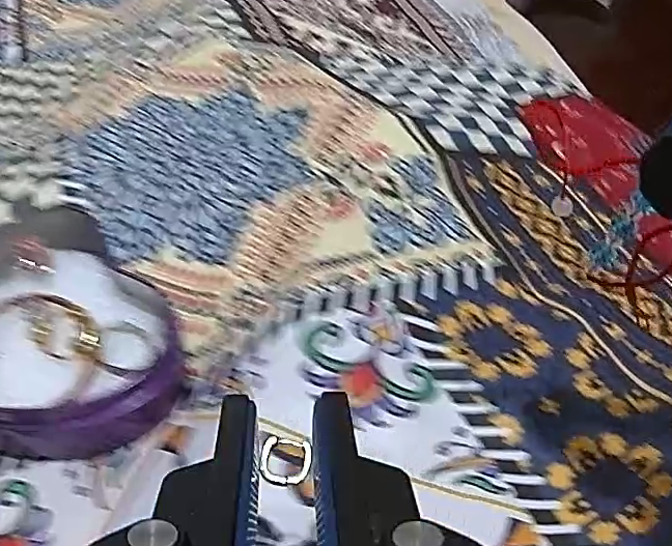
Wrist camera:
Could you estimate how far the purple heart-shaped jewelry box at (54, 360) is from the camera?
(a) 2.5 in
(b) 4.6 in
(c) 8.4 in
(d) 15.6 in
(c) 8.4 in
Report the depth value at the patchwork bedspread at (246, 168).
(a) 12.2 in
(b) 58.7 in
(c) 26.7 in
(d) 5.5 in
(a) 12.2 in
camera distance: the surface at (628, 210) less than the surface at (556, 289)?
(a) Yes
(b) No
(b) No
